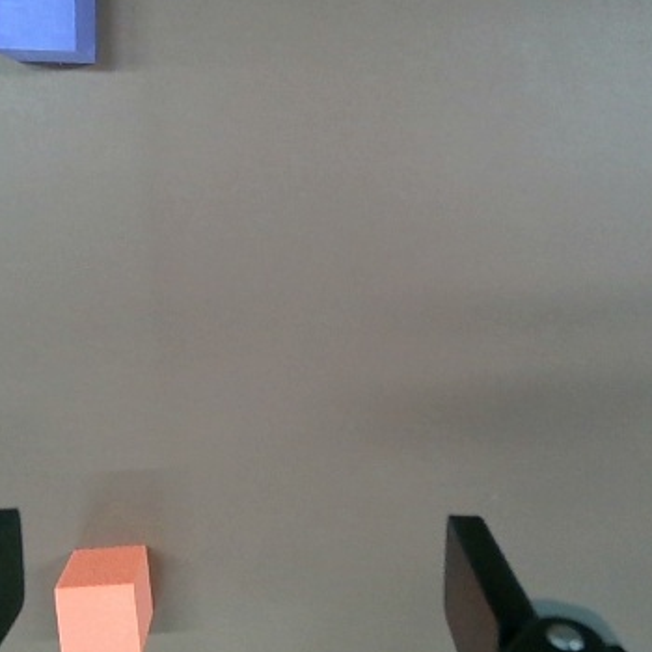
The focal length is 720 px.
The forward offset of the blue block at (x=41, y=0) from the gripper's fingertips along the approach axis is 34.2 centimetres.
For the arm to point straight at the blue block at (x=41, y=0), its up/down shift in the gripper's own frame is 19.9 centimetres up.
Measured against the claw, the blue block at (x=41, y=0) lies left.
